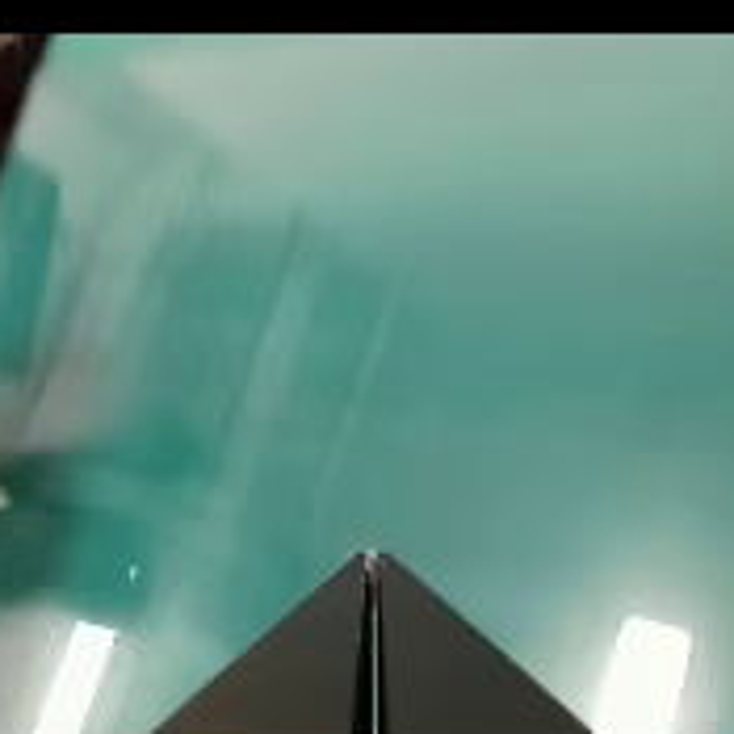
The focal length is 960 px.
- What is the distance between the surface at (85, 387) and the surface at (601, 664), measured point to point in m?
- 0.48m
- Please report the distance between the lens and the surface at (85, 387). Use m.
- 0.77m
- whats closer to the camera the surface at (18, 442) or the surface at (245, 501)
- the surface at (245, 501)
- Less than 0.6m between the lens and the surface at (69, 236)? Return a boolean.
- false
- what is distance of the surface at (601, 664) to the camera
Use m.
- 0.47m
